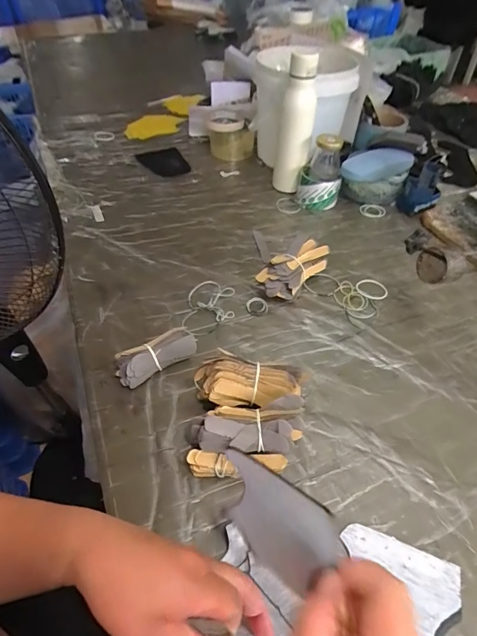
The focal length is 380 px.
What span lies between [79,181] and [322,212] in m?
0.498

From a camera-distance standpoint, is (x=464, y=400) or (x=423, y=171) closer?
(x=464, y=400)

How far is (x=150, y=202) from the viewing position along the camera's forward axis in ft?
2.494

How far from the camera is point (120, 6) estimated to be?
4.992 feet

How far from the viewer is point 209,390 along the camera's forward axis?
427 mm

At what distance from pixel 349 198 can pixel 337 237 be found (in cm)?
13.2

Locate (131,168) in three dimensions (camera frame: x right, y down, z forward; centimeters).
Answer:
(-23.2, -32.5, 83.2)

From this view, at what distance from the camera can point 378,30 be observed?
1.956 meters

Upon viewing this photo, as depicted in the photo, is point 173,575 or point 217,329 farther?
point 217,329

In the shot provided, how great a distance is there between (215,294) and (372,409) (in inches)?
10.69

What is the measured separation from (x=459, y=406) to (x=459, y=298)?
0.660ft

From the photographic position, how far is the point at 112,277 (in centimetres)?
60.3

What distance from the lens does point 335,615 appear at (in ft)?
0.645

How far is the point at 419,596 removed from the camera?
13.05 inches

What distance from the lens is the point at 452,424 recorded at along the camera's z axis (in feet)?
1.470

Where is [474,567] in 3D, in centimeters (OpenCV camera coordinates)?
(21.5, 22.7, 34.8)

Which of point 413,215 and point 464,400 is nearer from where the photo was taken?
point 464,400

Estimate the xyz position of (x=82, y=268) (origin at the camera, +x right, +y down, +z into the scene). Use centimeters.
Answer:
(-24.5, -7.7, 60.2)

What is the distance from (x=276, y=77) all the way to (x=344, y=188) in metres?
0.251

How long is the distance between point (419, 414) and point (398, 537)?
14.5 centimetres

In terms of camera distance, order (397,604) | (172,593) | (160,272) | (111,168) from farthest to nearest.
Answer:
(111,168) > (160,272) > (172,593) > (397,604)

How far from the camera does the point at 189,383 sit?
0.475 m

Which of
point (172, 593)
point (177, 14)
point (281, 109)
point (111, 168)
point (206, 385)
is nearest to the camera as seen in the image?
point (172, 593)
